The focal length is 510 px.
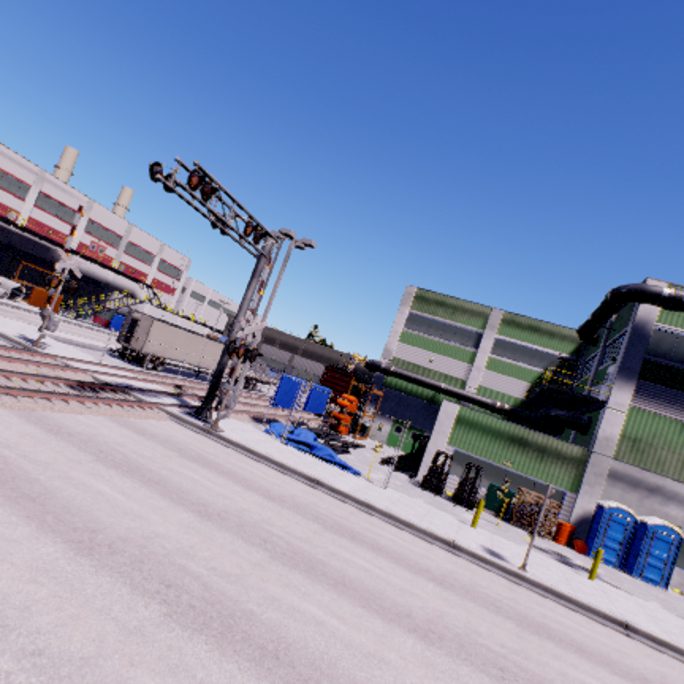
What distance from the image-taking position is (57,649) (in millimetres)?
5301

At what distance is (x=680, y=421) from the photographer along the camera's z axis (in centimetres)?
2863

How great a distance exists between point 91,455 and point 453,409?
75.5 ft

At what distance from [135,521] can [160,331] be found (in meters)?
30.0

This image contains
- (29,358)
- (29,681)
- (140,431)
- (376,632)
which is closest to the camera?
(29,681)

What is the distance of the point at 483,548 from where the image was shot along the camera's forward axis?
18.3 metres

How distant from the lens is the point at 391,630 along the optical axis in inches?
369

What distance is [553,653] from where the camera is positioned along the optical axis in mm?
11704

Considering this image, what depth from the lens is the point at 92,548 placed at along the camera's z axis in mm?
7702

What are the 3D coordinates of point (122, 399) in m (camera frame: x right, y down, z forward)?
(-8.50, 2.24, 18.68)

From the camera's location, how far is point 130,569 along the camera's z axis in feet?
24.9

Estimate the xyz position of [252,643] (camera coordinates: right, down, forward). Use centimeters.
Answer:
(-129, 419, 706)

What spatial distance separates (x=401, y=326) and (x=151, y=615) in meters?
43.7

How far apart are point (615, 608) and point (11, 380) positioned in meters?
20.6

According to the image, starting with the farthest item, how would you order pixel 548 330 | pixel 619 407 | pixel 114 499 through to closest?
pixel 548 330, pixel 619 407, pixel 114 499

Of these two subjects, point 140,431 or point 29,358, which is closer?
point 140,431

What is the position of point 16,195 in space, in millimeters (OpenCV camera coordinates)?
(-36317, -16262, 52025)

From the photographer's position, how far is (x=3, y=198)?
50773mm

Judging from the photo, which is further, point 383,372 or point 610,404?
point 383,372

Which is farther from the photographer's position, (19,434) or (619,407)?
(619,407)

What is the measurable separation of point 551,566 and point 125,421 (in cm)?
1645

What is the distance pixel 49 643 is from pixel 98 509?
163 inches

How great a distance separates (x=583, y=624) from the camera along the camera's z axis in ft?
49.0
